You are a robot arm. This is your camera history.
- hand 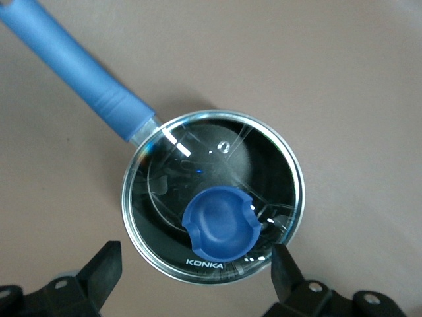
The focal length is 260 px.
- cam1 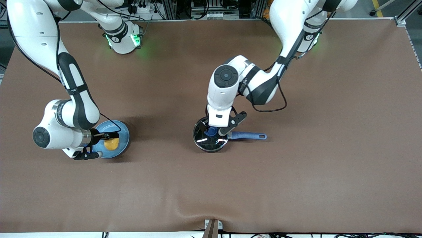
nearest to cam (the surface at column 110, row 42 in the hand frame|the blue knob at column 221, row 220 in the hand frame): blue knob at column 221, row 220 in the hand frame
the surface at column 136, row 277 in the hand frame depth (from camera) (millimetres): 324
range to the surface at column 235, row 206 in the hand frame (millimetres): 194
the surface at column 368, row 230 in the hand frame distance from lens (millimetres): 348
